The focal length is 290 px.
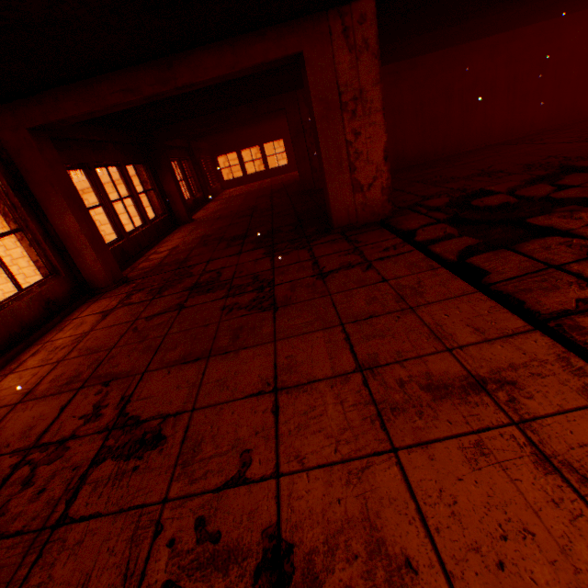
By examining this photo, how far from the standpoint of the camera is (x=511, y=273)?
2.42 m

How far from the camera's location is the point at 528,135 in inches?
346

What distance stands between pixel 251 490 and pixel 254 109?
9086 millimetres

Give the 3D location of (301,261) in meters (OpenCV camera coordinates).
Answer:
(0.10, -0.43, 3.87)

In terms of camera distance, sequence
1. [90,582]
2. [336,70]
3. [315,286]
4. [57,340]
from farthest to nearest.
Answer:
1. [336,70]
2. [57,340]
3. [315,286]
4. [90,582]

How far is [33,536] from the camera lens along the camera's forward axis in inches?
55.4

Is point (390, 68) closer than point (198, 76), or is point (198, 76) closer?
point (198, 76)

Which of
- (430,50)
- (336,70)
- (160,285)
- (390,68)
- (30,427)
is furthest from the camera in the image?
(390,68)

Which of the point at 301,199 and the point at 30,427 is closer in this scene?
the point at 30,427

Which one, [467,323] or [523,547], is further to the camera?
[467,323]

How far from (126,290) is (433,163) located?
8.55 metres

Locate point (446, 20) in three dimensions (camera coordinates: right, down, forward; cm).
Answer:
(268, -482, 519)

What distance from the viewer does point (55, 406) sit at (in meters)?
2.30

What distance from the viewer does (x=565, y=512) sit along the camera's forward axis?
1024 mm

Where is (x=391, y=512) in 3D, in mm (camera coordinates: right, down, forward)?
(382, 852, 1147)

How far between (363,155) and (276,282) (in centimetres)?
234

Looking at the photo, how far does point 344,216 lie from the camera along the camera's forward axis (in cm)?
457

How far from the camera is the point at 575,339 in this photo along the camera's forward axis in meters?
1.68

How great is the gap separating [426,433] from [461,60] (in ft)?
34.0

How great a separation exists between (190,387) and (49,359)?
2042mm

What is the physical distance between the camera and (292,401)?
177 centimetres

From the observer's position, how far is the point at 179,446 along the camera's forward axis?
1.67 meters

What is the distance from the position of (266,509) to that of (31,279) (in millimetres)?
53045
